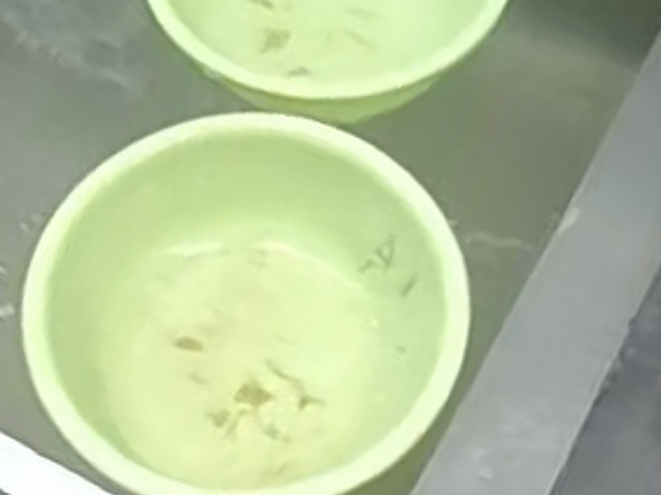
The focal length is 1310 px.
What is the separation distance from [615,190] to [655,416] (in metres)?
0.194

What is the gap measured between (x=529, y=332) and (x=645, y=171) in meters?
0.120

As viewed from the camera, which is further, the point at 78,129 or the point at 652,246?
the point at 78,129

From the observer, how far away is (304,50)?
0.897 m

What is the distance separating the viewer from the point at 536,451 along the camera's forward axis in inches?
26.39

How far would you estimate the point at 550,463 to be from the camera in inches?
26.20

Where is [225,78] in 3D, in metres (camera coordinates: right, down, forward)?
(-0.063, -0.101, 0.780)

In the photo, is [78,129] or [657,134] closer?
[657,134]

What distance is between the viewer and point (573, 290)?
715 millimetres

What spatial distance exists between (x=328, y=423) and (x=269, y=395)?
3.8 cm

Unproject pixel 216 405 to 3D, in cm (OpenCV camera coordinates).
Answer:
(-6.6, 9.0, 74.7)

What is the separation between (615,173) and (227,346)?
0.243 m

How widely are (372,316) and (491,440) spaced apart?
118 mm

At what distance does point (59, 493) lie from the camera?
2.187 ft

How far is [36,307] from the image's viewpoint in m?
0.700

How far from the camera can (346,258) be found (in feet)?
2.514

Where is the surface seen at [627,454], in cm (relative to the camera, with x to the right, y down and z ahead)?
(19.5, 13.6, 86.1)

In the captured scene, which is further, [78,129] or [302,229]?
[78,129]

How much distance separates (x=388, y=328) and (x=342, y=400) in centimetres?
5.0

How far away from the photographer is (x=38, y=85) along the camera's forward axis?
86.1 centimetres

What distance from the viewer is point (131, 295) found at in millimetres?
766
